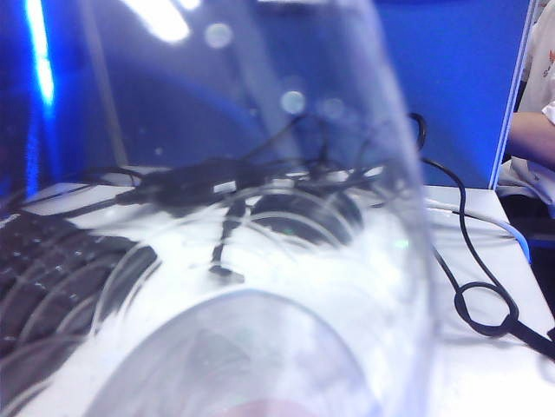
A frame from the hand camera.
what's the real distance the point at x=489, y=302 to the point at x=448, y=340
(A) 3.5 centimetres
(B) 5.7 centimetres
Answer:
B
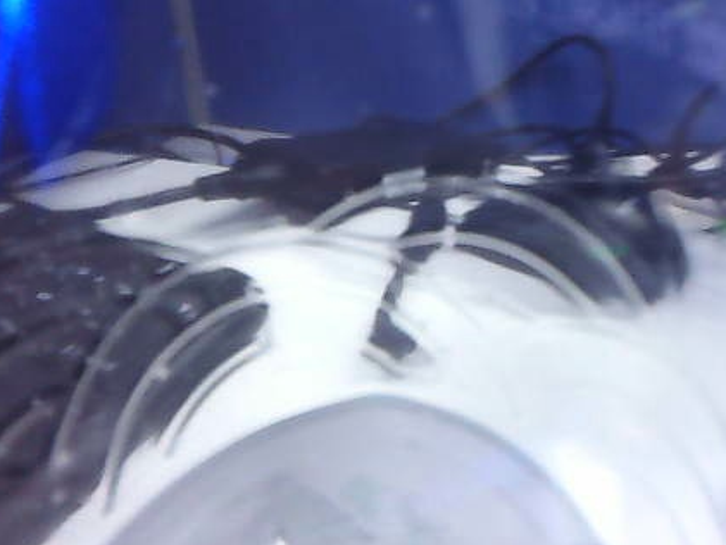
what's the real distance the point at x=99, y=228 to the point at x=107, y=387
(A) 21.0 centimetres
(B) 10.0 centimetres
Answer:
B
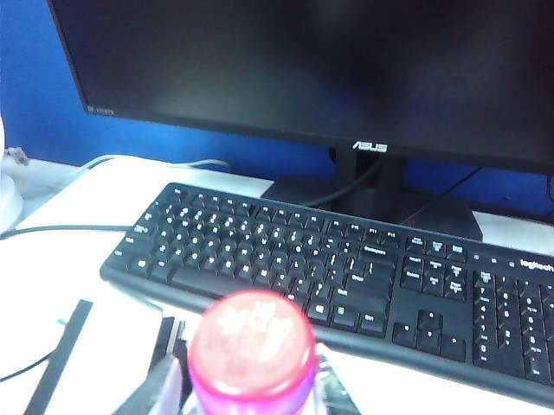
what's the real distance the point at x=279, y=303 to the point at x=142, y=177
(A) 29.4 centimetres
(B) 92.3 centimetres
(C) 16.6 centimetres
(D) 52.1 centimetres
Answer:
D
